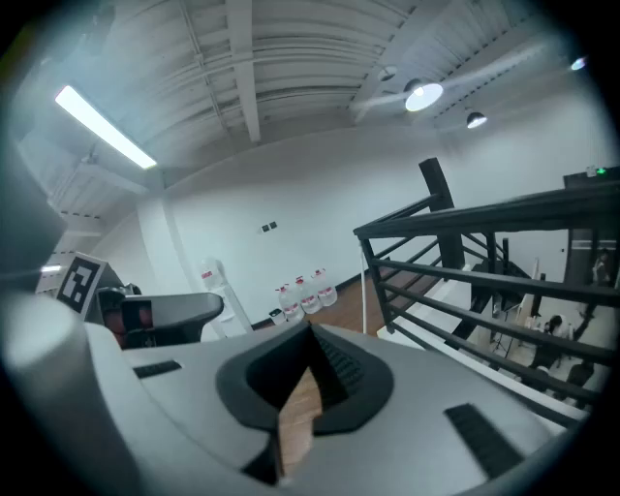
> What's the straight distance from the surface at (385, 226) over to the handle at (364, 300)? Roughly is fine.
Around 53 centimeters
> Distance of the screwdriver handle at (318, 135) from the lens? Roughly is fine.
Screwdriver handle not found
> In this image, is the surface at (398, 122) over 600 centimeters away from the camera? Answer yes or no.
No
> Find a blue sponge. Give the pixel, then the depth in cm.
Not found
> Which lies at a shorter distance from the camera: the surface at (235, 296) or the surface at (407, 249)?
The surface at (235, 296)
